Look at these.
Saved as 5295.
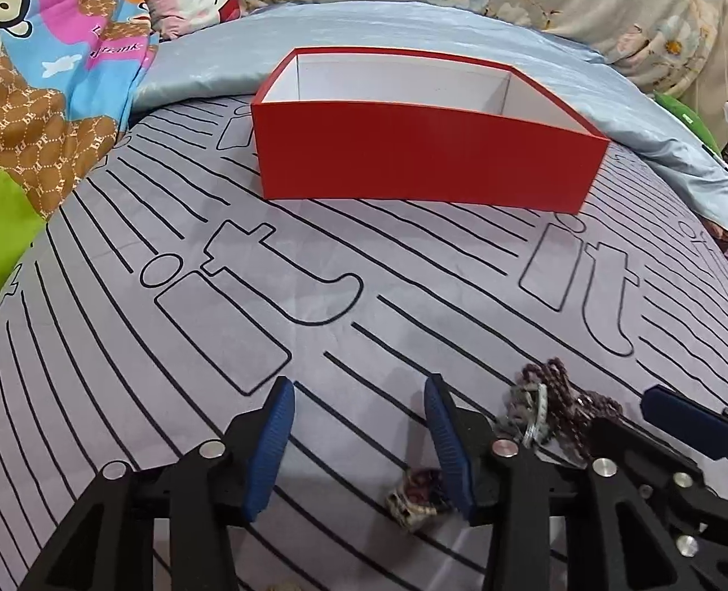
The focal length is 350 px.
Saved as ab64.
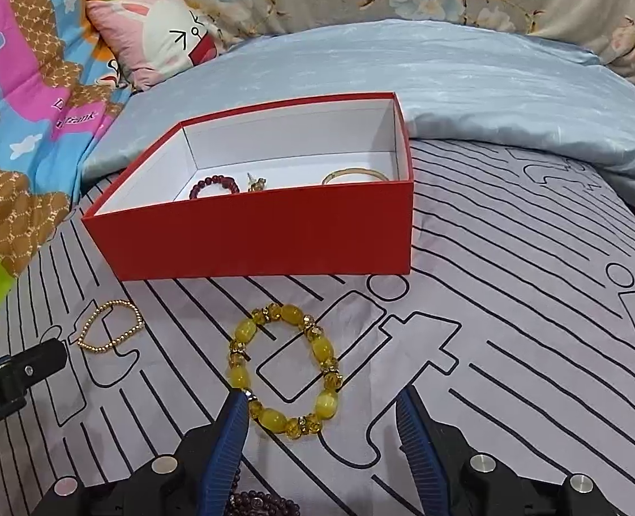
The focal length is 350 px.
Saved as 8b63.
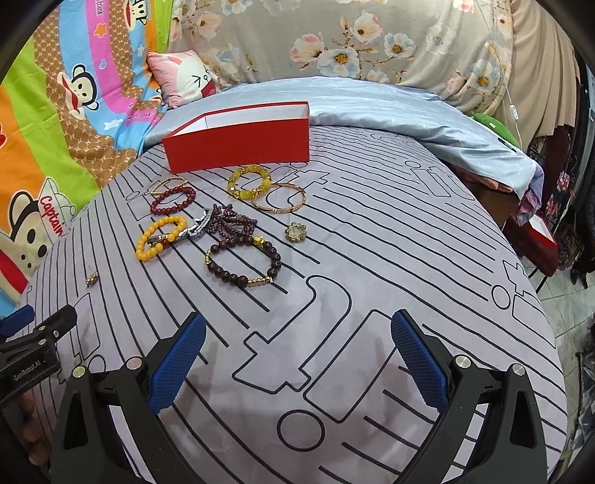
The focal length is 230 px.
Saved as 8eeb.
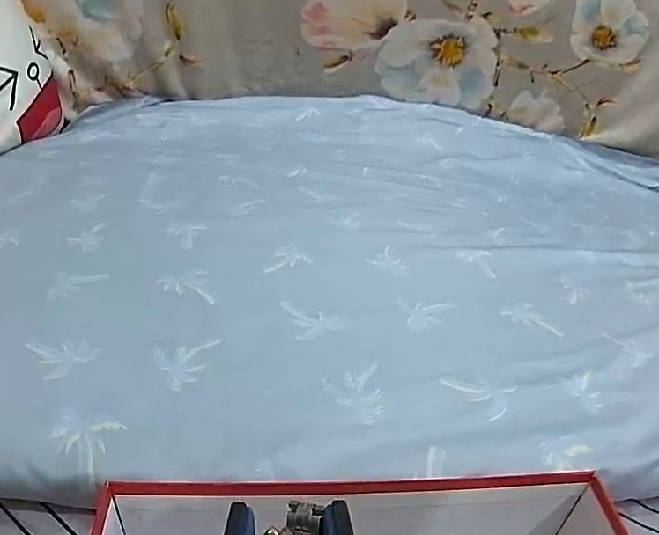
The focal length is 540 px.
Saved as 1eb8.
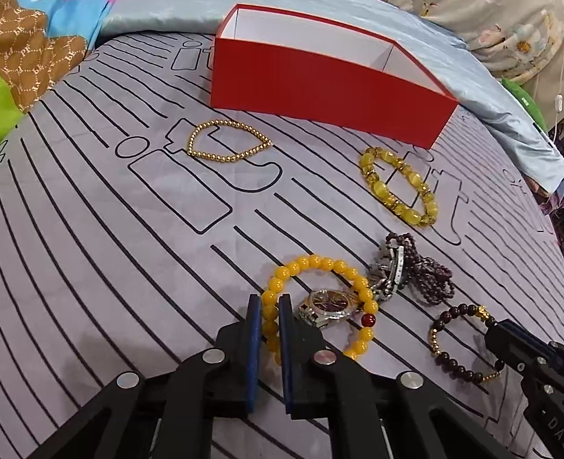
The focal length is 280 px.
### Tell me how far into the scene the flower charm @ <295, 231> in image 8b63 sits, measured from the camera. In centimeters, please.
20.1

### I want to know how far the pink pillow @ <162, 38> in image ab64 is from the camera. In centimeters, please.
75.5

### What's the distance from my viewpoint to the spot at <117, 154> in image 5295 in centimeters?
25.8

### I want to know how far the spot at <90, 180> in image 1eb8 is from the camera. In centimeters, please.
15.3

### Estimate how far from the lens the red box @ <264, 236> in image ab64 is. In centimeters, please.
20.7

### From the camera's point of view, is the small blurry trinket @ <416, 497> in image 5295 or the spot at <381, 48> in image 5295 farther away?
spot at <381, 48> in image 5295

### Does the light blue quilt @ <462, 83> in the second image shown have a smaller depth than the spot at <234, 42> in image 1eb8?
no

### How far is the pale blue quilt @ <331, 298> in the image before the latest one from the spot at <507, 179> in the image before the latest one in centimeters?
46.5

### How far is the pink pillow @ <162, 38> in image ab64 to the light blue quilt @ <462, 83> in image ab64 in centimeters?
78.7

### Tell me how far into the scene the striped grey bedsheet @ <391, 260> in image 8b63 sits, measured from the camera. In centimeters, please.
17.8

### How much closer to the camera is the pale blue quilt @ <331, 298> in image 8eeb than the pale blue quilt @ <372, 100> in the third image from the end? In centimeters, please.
22.3

